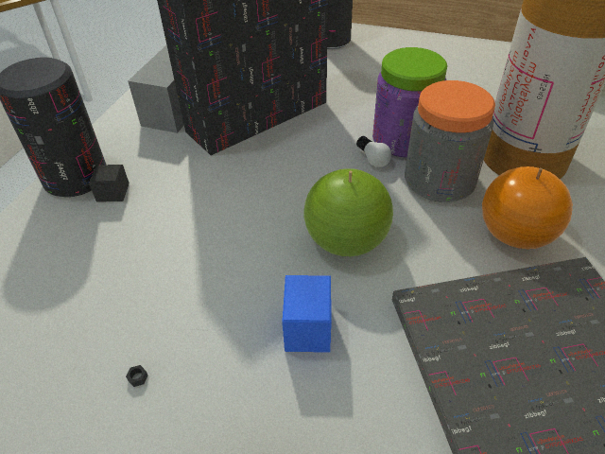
Q: Length of the straight line joining the jar @ column 403, row 94 and the cube @ column 109, row 183? Reply in plain English.
A: ~29.7 cm
Q: Say the depth of the nut @ column 135, row 371. Reply in plain English.
A: The camera is 39.1 cm from the nut @ column 135, row 371.
Q: Range to pixel column 507, row 313? Reply in plain English.
A: The camera is 41.0 cm from pixel column 507, row 313.
Q: Tell me how far it is between the nut @ column 135, row 371 and the bulb @ column 374, row 151. Reply in plain English.
A: 30.9 cm or so.
Q: How much distance separates the camera from the cube @ column 109, row 183? Reply in plain English.
A: That's 50.9 cm.
Q: am i right that the bulb @ column 374, row 151 is further from camera than pixel column 61, row 43
True or false?
A: false
Q: Depth estimate for the jar @ column 403, row 94, please. Reply in plain English.
A: Depth: 51.1 cm.
